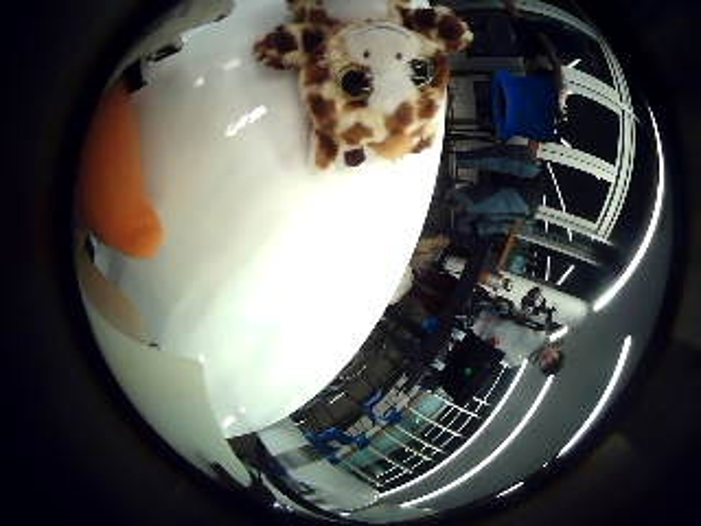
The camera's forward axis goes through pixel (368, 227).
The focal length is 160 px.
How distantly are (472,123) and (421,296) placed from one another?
195.4 cm

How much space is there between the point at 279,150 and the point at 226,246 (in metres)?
0.072

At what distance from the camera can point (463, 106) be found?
1.633 metres

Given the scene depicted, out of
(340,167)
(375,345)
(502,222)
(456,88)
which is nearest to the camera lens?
(340,167)

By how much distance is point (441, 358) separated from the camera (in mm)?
750

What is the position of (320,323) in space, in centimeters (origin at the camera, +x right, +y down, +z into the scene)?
(-5.6, 11.0, 15.8)

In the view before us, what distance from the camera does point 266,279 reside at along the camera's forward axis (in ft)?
0.354

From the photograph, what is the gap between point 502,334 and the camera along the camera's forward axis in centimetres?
78.3

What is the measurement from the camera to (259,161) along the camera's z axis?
8.7cm

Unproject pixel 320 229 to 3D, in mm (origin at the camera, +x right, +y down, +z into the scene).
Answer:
(-43, 5, 133)

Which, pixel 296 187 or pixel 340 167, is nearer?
pixel 296 187

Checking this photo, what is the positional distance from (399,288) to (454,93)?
2.312 metres

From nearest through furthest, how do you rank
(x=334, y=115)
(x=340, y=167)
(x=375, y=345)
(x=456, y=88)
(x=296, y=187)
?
1. (x=334, y=115)
2. (x=296, y=187)
3. (x=340, y=167)
4. (x=456, y=88)
5. (x=375, y=345)

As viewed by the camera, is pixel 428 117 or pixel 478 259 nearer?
pixel 428 117

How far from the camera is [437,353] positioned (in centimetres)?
70.0

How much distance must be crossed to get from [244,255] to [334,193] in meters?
0.083

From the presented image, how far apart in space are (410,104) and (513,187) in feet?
4.333

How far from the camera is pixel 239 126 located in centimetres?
7.1

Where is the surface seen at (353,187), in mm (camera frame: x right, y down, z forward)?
(-17, -32, 145)

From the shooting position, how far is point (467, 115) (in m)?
1.681

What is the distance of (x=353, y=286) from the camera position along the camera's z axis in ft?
0.589
